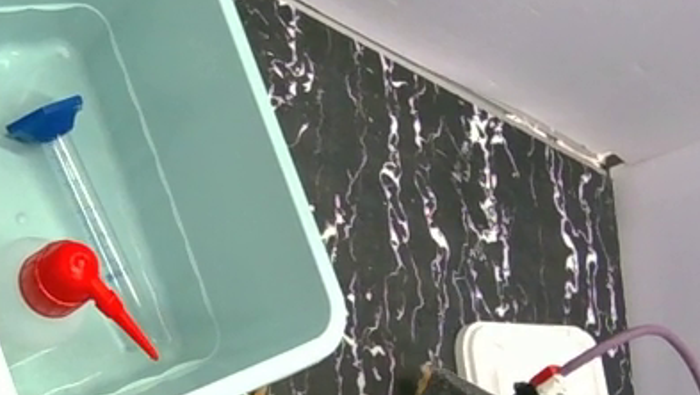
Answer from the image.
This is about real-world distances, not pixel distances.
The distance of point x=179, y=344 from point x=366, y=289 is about 0.214 meters.
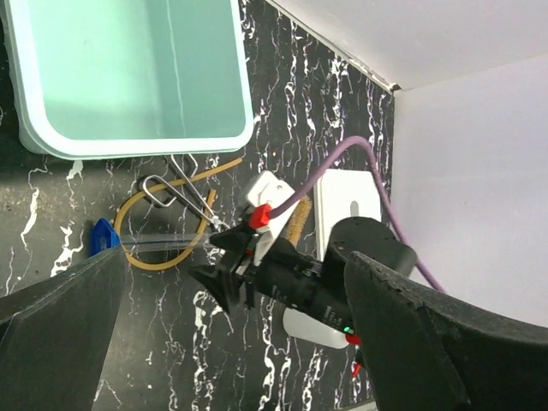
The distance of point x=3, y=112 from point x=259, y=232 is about 0.280 meters.
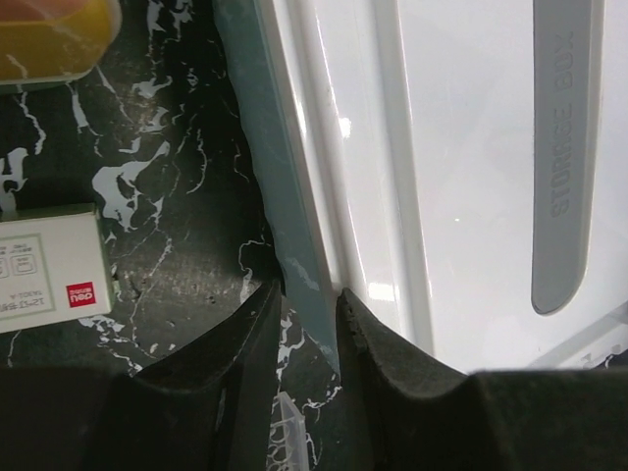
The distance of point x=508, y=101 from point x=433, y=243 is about 0.058 meters.
